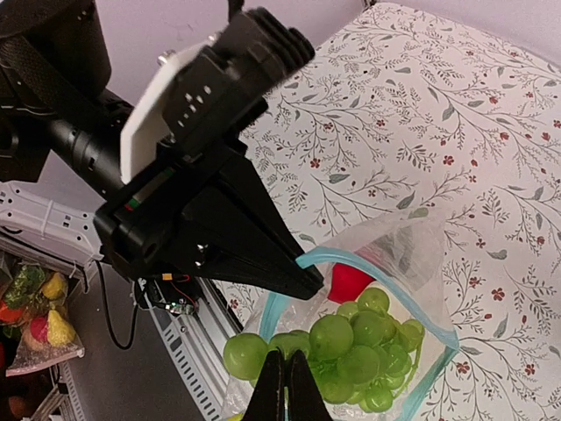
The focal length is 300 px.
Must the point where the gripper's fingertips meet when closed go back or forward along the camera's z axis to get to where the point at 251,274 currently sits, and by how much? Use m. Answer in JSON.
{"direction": "forward", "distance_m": 0.067}

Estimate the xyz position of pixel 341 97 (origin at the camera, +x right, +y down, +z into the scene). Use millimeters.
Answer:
(109, -201, 510)

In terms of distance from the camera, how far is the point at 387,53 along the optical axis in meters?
0.514

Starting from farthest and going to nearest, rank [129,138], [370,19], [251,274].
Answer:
[370,19] > [251,274] > [129,138]

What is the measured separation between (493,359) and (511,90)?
0.413 m

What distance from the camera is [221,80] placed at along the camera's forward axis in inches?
2.89

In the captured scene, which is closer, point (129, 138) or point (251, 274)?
point (129, 138)

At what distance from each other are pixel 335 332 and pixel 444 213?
31.4cm

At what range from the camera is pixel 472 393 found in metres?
0.249

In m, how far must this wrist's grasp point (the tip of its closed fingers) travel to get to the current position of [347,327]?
0.033

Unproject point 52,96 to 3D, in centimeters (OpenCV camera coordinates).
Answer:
(-10.9, -5.4, 10.6)

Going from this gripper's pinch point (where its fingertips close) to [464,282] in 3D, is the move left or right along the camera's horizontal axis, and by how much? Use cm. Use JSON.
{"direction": "right", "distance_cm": 22.0}

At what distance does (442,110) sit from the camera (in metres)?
0.414

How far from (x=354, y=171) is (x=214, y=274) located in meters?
0.326

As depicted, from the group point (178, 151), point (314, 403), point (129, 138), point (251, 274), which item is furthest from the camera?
point (251, 274)

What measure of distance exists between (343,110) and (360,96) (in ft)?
0.137

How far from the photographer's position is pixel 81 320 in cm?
56.6

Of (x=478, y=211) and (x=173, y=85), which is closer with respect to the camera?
(x=173, y=85)

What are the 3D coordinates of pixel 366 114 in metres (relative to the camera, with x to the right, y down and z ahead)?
(0.143, -0.158, 0.472)

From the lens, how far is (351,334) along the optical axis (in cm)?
11.3

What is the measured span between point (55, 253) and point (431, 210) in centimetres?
77.0

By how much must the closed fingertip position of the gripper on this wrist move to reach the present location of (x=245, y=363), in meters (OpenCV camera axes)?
(-0.014, 0.004, 0.006)

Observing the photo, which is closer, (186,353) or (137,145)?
(137,145)

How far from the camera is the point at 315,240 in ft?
1.372

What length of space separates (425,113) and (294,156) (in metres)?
0.231

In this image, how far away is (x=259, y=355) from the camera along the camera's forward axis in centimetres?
10.1

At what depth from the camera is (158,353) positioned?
1.459ft
